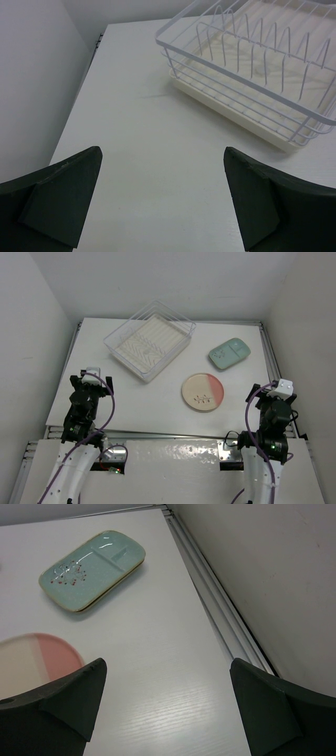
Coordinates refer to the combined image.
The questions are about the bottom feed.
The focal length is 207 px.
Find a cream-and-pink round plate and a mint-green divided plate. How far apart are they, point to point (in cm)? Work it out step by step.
Cream-and-pink round plate: pixel (47, 655), depth ≈ 35.8 cm
Mint-green divided plate: pixel (92, 570), depth ≈ 45.2 cm
Offset across the image ≈ 18.4 cm
Depth offset = 45.2 - 35.8 = 9.4 cm
Straight-line distance = √(offset across the image² + depth offset²) = √(18.4² + 9.4²) = 20.7 cm
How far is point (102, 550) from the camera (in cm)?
46.8
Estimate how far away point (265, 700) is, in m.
0.094
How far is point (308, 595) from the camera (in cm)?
31.7
